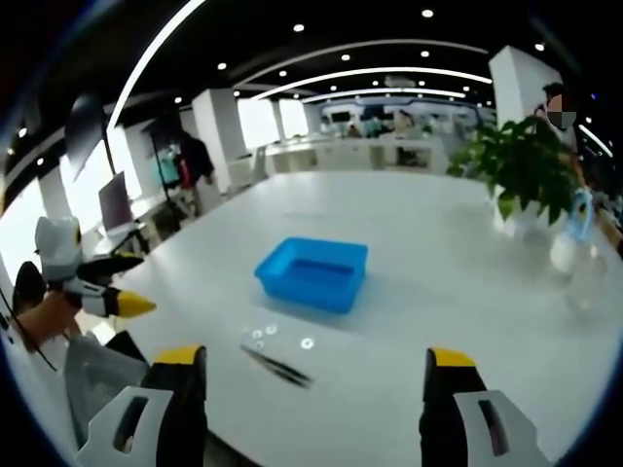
The offset in depth of the surface at (416, 160) relative to the surface at (208, 228) is 332.4 cm.
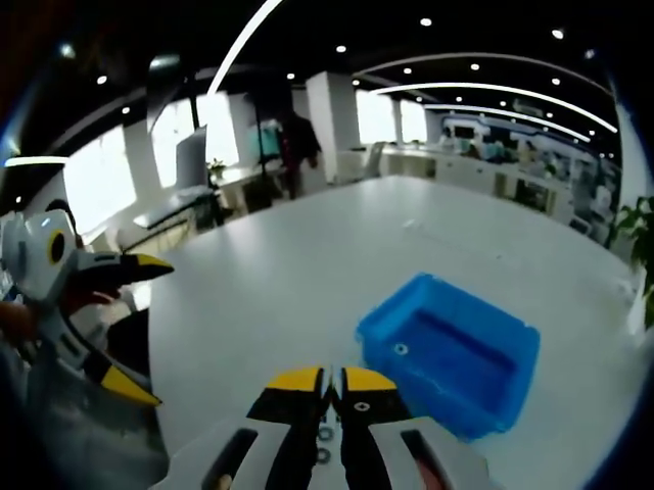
The offset in depth of the surface at (216, 218) relative to the surface at (492, 293) is 50.7 cm.
